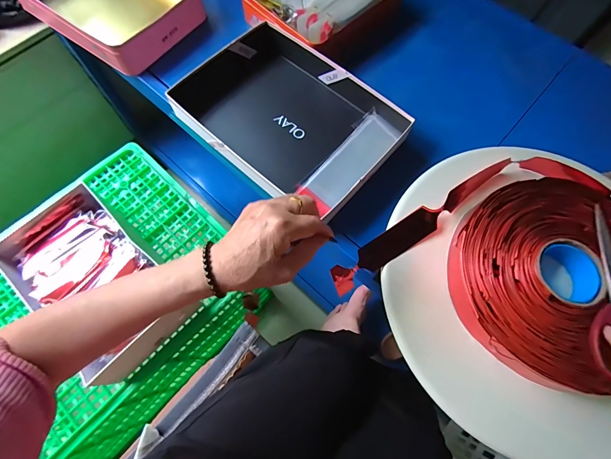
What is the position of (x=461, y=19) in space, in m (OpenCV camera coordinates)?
(0.297, -0.401, 0.615)

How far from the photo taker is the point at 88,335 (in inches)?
10.50

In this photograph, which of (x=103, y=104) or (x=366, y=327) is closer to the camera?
(x=366, y=327)

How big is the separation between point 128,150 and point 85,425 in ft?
1.899

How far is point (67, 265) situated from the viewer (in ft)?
1.842

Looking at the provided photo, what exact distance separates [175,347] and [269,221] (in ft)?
1.593

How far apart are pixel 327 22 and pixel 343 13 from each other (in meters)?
0.036

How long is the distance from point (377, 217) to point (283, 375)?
0.985 ft

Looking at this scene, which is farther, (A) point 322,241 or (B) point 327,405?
(B) point 327,405

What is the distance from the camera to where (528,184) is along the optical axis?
42.6 centimetres

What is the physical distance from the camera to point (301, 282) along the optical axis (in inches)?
36.22

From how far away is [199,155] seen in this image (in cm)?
110.6

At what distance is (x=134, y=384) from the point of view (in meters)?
0.611

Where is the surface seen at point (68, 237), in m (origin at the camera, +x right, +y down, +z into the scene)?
(-0.448, 0.015, 0.610)

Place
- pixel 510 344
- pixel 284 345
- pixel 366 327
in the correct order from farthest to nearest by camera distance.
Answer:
pixel 366 327
pixel 284 345
pixel 510 344

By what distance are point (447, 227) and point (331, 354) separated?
287 millimetres

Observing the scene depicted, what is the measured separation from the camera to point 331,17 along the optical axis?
20.45 inches

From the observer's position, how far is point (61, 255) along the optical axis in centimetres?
59.3

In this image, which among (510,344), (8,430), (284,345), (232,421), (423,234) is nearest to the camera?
(8,430)

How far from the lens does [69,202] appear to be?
2.041 feet

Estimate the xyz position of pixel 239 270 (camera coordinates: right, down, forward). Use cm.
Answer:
(-5.8, 3.5, 28.1)

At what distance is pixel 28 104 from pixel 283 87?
0.853 metres

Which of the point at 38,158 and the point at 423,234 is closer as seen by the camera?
the point at 423,234
